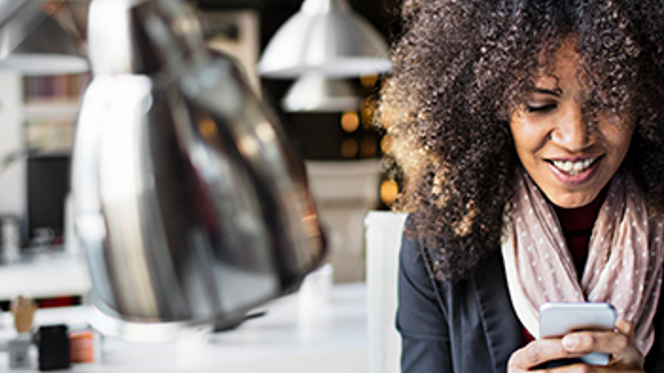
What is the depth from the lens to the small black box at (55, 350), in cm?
190.5
